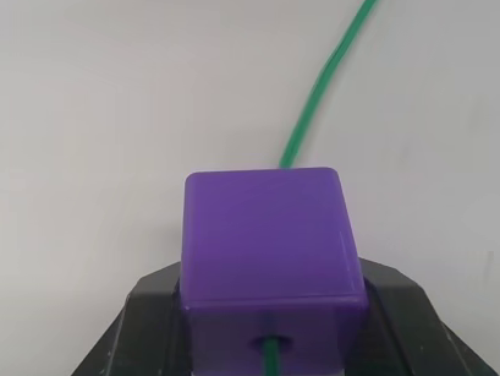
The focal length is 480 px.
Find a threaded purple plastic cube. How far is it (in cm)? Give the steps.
Pixel: (272, 266)
Edges: (182, 276), (361, 269)
Apparent size = sqrt((361 - 182)^2 + (276 - 269)^2) = 179 px
Actual size: about 2.8 cm
Distance from the camera = focal length * actual size / apparent size = 480 * 2.8 / 179 = 7.5 cm
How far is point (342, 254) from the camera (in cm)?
7.8
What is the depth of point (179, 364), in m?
0.072
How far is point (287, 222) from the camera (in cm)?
8.2
